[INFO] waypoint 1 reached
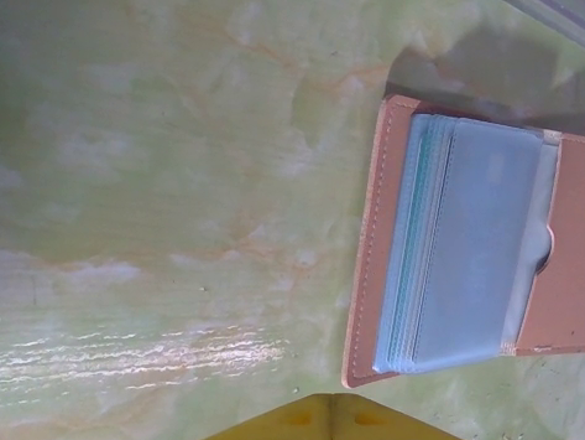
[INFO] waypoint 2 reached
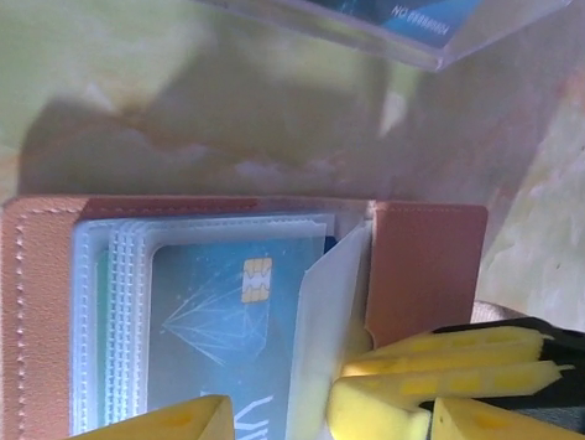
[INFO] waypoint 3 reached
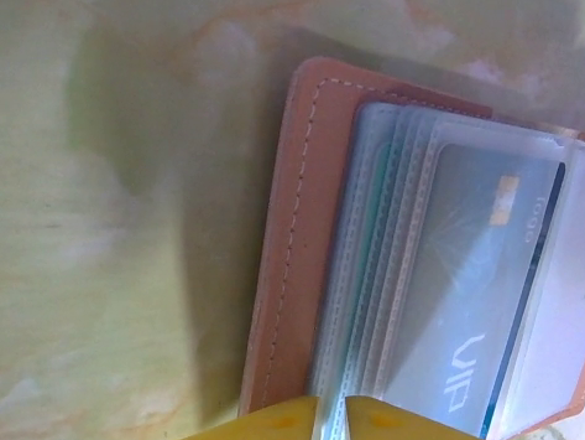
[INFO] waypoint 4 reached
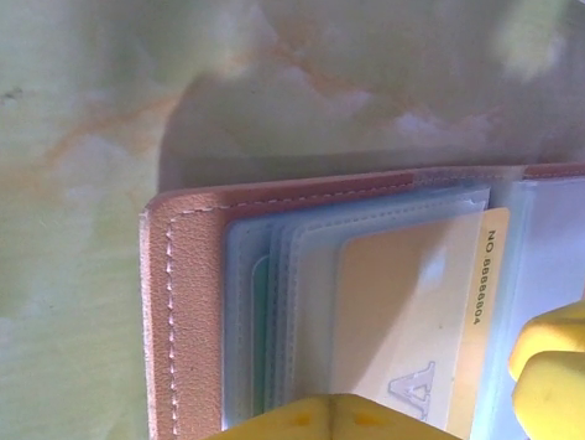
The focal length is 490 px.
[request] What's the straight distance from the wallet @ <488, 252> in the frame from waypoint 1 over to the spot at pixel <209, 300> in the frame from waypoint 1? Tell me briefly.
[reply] It comes to 110 mm.
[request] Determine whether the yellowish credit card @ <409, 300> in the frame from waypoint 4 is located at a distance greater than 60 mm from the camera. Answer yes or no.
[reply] yes
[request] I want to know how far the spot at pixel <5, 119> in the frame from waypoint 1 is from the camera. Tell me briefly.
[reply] It's about 111 mm away.
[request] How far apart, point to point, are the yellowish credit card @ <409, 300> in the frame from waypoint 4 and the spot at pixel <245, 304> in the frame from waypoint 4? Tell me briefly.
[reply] The distance is about 40 mm.
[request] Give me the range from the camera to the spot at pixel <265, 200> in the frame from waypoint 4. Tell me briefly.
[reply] Around 83 mm.
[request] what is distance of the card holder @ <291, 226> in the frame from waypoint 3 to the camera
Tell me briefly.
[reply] Its depth is about 80 mm.
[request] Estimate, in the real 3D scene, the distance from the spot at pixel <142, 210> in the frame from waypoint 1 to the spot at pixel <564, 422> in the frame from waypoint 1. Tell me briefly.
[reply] Approximately 300 mm.
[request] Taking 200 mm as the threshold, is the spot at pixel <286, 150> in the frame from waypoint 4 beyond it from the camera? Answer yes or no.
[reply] no
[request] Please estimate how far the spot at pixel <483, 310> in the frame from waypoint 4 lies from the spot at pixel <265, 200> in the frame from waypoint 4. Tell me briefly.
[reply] 75 mm
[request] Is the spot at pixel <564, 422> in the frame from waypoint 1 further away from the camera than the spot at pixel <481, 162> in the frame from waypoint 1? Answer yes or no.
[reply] yes
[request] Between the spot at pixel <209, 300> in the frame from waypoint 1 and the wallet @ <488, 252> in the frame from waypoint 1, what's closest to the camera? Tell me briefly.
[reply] It looks like the spot at pixel <209, 300> in the frame from waypoint 1 is nearer.
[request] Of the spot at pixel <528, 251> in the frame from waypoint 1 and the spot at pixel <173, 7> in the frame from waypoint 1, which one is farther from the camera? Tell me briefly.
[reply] The farther one is the spot at pixel <528, 251> in the frame from waypoint 1.
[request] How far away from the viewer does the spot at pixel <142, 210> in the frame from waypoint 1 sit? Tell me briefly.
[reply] Looks like 130 mm.
